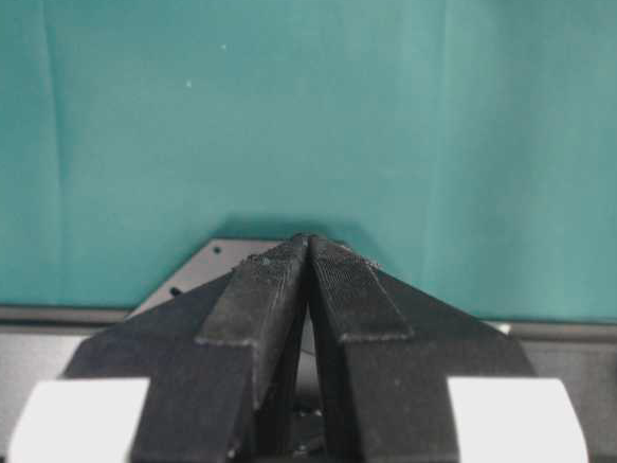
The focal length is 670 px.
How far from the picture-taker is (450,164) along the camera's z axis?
0.469 m

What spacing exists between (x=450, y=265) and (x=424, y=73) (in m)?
0.137

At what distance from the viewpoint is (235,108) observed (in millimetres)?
453

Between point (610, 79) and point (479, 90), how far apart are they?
89 millimetres

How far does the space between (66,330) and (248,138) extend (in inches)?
7.58

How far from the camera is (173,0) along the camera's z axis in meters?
0.435

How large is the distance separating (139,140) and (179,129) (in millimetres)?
29

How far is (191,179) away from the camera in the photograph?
1.525 ft

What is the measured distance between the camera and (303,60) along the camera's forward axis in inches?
17.61

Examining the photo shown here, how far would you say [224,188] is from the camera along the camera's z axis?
467 mm

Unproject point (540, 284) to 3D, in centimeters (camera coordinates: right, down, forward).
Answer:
(16.9, 3.9, 49.3)

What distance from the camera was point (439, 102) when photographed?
45.7cm

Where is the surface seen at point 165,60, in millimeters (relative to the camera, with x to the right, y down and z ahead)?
(-95, -113, 444)

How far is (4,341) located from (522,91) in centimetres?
40.9

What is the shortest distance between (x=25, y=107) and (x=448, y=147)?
288mm

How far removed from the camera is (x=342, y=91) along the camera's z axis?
0.453 metres

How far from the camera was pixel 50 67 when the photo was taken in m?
0.442

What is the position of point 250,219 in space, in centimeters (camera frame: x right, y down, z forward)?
(-4.1, -0.8, 47.3)
